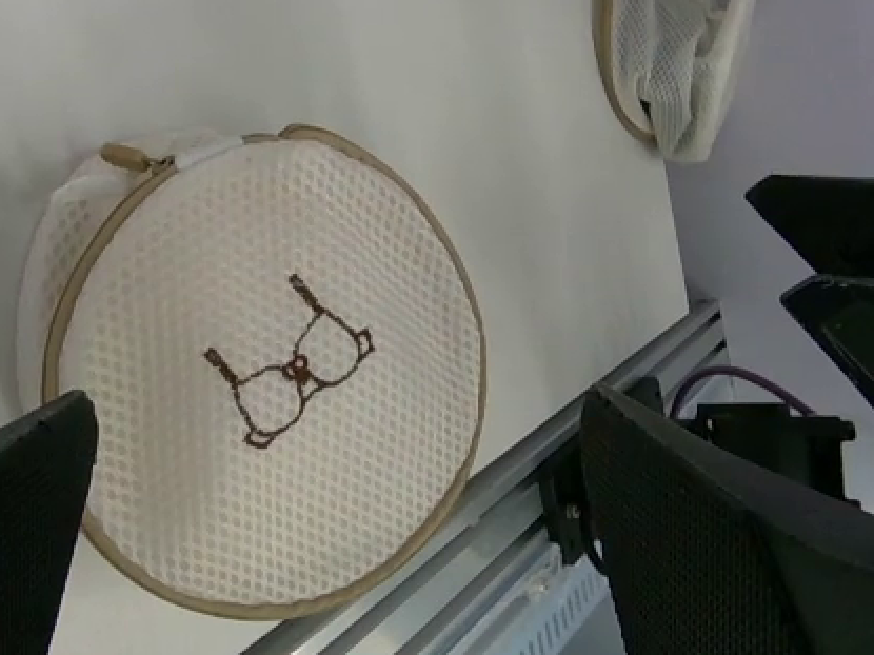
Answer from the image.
Horizontally, the brown stitched emblem falls on this side of the gripper in the photo: left
The correct sideways move for the gripper to avoid the laundry bag @ <253, 300> is to the right.
